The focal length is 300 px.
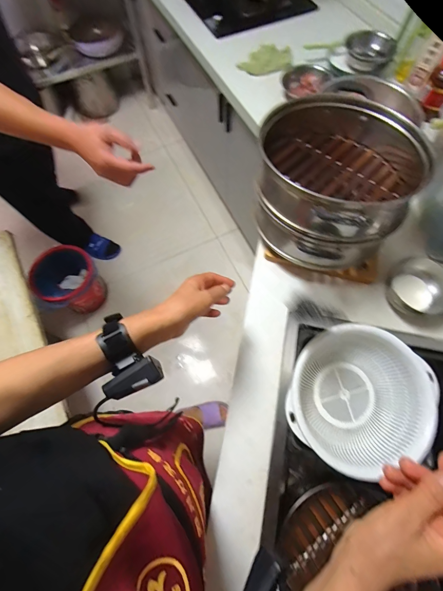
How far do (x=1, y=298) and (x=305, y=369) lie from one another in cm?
92.7

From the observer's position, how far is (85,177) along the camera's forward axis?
1.67 meters

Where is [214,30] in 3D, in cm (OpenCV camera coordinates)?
(-2.3, -93.7, 102.9)

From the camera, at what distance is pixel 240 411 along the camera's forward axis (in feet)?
1.92

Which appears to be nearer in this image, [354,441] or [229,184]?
[354,441]

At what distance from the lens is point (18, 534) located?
0.603 ft

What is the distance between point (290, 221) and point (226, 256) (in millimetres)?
978

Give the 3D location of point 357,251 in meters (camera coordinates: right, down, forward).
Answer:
(0.277, -0.090, 0.602)

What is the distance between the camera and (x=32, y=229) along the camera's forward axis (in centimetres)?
176.9

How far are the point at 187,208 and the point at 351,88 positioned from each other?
3.821 feet

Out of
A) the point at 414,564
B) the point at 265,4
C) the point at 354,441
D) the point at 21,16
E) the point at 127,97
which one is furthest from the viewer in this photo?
the point at 127,97

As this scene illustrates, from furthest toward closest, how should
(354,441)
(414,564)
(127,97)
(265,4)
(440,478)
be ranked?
(127,97)
(265,4)
(354,441)
(440,478)
(414,564)

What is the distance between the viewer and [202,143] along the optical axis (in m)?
1.72

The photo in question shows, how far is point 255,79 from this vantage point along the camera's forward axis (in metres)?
0.92

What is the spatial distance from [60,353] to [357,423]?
1.894ft

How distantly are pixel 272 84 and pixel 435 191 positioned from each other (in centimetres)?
57.6

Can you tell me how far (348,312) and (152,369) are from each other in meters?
0.44

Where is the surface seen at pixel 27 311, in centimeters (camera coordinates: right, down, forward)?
(-60.7, 4.9, 93.9)

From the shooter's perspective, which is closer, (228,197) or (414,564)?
(414,564)

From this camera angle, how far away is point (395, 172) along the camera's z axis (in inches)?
24.37

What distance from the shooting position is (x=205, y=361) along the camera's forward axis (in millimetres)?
1457

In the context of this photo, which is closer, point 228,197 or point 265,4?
point 265,4

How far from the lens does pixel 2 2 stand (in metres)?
1.34
